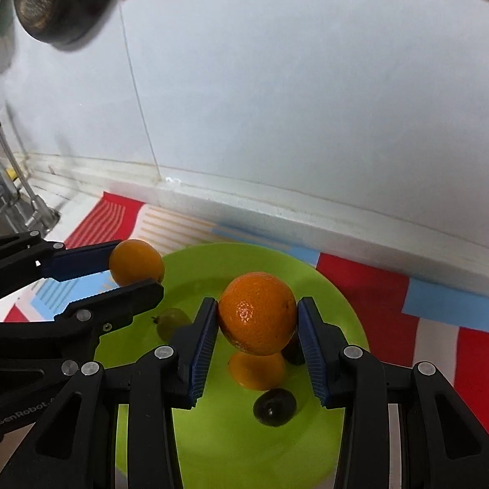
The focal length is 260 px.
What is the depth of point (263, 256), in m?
0.22
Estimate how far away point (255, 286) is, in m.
0.11
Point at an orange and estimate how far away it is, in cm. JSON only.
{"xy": [257, 312], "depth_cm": 10.5}
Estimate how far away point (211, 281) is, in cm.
21.2
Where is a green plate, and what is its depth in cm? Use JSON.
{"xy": [225, 448], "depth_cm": 12.6}
